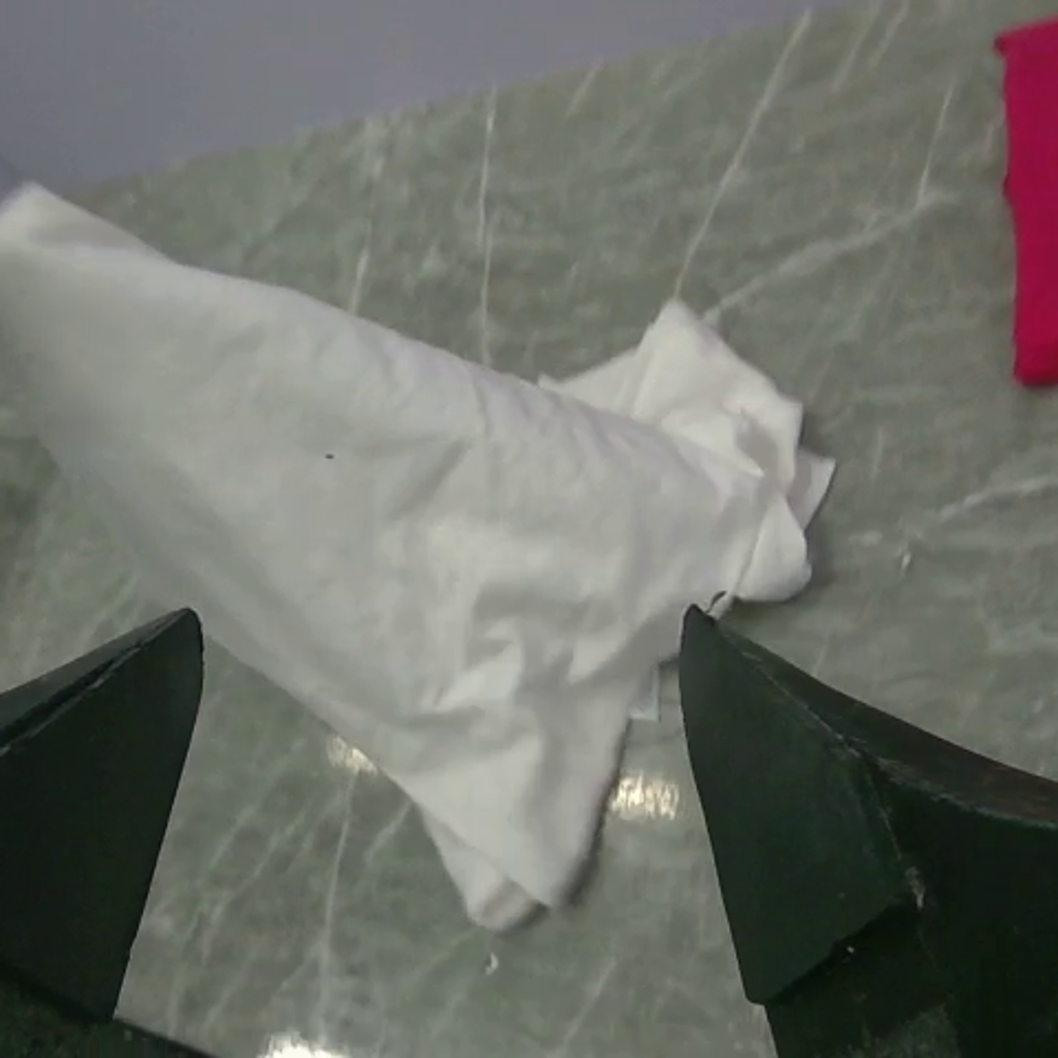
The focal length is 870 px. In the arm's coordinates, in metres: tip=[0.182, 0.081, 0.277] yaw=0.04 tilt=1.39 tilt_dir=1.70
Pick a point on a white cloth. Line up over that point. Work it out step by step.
White cloth: pixel (461, 552)
Going straight down, the gripper lands at: (729, 850)
Gap right in the image ≈ -0.085 m
Gap up in the image ≈ 0.119 m
Image right, in the arm's axes = (cos(yaw), sin(yaw)) = (cos(0.04), sin(0.04)) = (0.999, 0.040)
Image up, in the arm's axes = (-sin(yaw), cos(yaw)) = (-0.040, 0.999)
Move = gap right · image right + gap up · image up = -0.085 · (0.999, 0.040) + 0.119 · (-0.040, 0.999) = (-0.090, 0.115) m
Target = tip + move = (0.182, 0.081) + (-0.090, 0.115) = (0.092, 0.196) m
Distance to move = √((-0.090)² + 0.115²) = 0.146 m
Lined up to begin with (within 0.02 m)? 0.146 ≥ 0.02, so no
